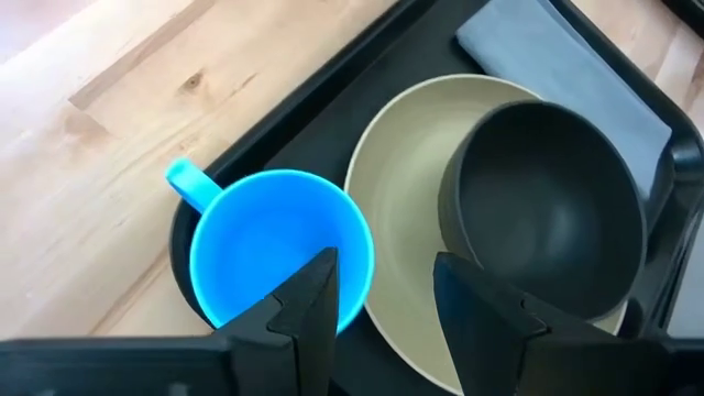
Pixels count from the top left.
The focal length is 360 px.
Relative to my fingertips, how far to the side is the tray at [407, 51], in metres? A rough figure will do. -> Centering the tool tip on the tray at [407, 51] calls for a sideways translation of 0.04 m to the right.
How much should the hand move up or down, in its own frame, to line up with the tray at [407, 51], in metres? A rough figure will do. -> The up/down offset of the tray at [407, 51] from the tool axis, in the end effector's frame, is 0.08 m up.
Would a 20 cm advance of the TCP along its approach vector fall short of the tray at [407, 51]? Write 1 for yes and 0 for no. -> 1
